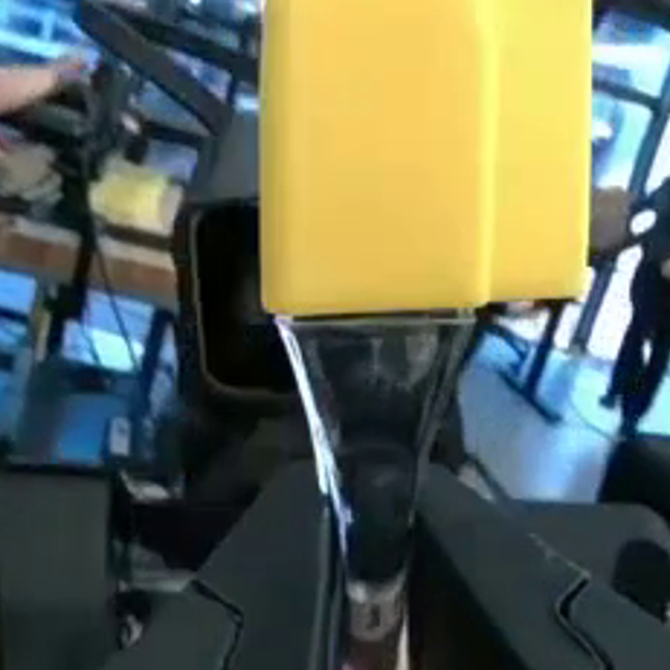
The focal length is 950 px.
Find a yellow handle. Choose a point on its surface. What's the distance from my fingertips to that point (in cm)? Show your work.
Where the fingertips would meet: at (376, 513), depth ≈ 10.9 cm
Yellow handle: at (422, 73), depth ≈ 7.8 cm
Forward = object depth - fingertip depth = 7.8 - 10.9 = -3.1 cm
Right of the fingertips ≈ 0.1 cm
Down from the fingertips ≈ -4.2 cm
Distance = √(forward² + right² + down²) = √((-3.1)² + 0.1² + (-4.2)²) = 5.2 cm
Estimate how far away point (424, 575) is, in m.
0.08
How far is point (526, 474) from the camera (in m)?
3.56
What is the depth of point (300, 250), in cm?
8.2
